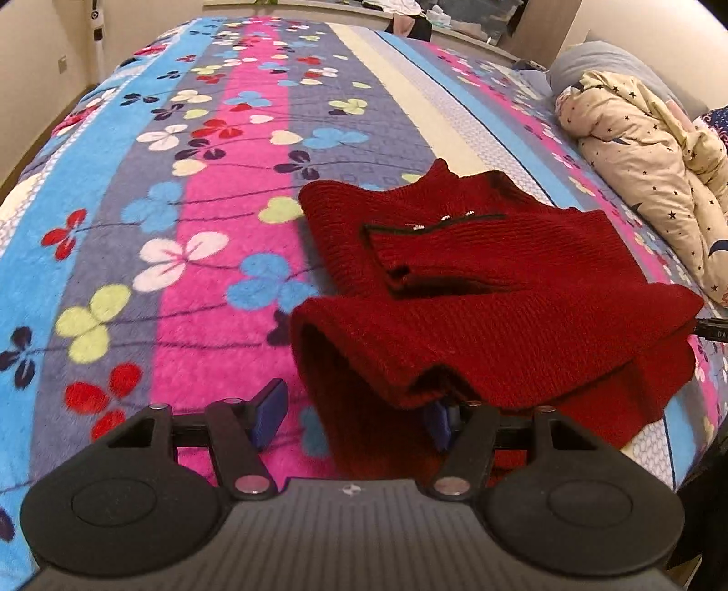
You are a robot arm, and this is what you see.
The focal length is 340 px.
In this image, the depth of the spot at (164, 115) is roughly 381 millimeters.
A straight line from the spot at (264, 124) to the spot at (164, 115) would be 160 millimeters long.
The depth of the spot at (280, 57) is 613 millimeters.
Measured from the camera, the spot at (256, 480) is 60 millimeters away.
